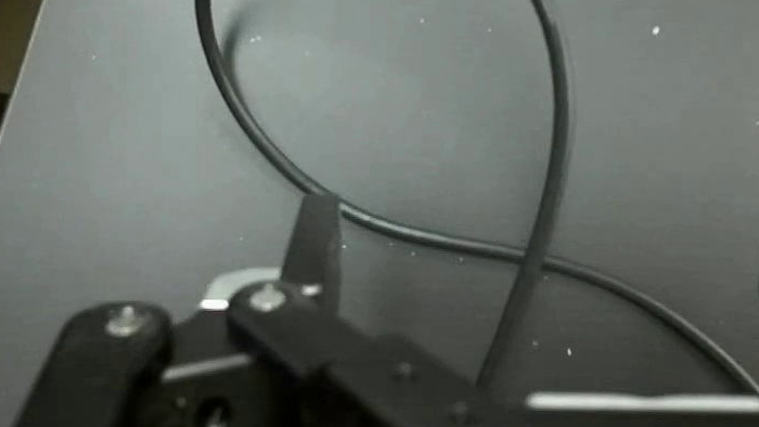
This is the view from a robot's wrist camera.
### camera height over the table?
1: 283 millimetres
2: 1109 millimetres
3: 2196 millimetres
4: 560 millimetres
1

